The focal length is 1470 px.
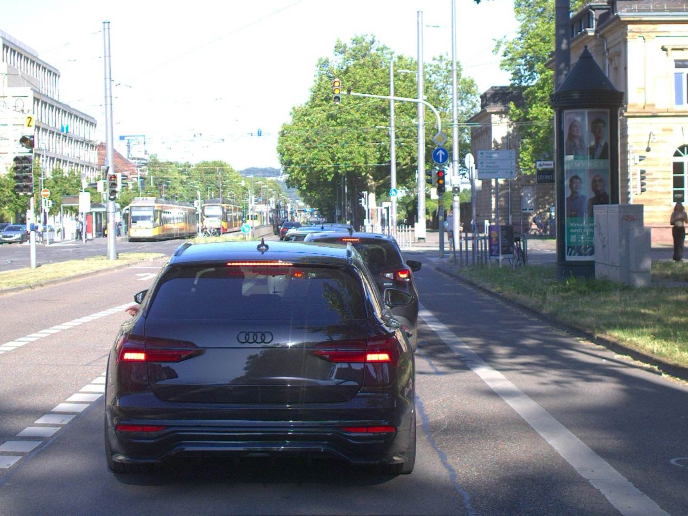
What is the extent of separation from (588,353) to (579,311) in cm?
545

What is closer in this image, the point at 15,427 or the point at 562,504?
the point at 562,504

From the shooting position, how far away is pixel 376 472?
881 centimetres

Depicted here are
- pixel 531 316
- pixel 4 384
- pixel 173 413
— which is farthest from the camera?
pixel 531 316

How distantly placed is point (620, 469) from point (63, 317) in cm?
1533

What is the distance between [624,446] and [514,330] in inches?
463

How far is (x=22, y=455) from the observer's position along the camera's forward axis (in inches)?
392

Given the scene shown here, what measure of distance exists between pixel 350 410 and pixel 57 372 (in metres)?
7.58

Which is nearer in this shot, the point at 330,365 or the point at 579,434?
the point at 330,365

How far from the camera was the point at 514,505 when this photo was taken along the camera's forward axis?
8.27 m

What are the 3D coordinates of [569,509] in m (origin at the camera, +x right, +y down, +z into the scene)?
(1.26, 1.39, 8.21)

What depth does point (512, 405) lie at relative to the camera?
42.5 feet

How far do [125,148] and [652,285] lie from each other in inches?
1134

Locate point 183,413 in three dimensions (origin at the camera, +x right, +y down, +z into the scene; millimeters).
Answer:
(-895, 859, 8204)

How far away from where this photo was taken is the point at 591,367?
648 inches

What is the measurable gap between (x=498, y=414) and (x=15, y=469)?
4.39m

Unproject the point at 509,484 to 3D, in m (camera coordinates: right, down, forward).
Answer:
(1.00, 1.37, 8.99)

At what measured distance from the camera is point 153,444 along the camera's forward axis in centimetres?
814

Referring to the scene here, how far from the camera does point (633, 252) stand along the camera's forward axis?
2895 cm

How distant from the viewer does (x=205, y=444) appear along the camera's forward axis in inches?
321

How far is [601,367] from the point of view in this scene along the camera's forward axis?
16.4 metres

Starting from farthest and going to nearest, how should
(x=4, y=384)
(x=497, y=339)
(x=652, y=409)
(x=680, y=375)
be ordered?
1. (x=497, y=339)
2. (x=680, y=375)
3. (x=4, y=384)
4. (x=652, y=409)

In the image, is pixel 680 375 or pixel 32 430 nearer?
pixel 32 430
